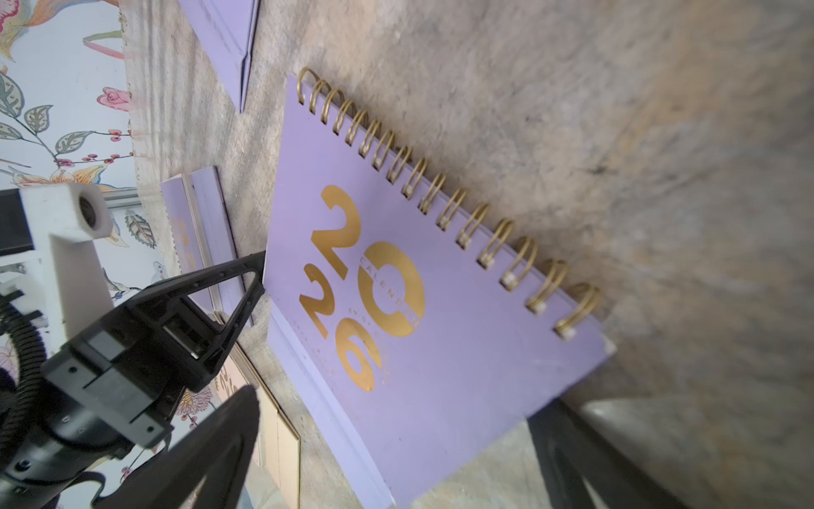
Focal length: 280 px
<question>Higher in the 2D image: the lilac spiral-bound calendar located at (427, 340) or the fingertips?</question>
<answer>the lilac spiral-bound calendar located at (427, 340)</answer>
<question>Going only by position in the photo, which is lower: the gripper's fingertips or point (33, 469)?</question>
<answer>point (33, 469)</answer>
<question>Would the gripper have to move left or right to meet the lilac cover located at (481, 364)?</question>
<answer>right</answer>
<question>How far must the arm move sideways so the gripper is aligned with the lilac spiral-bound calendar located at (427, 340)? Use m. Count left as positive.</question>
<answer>-0.010</answer>
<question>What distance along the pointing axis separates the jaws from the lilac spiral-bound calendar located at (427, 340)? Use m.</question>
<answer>0.015</answer>
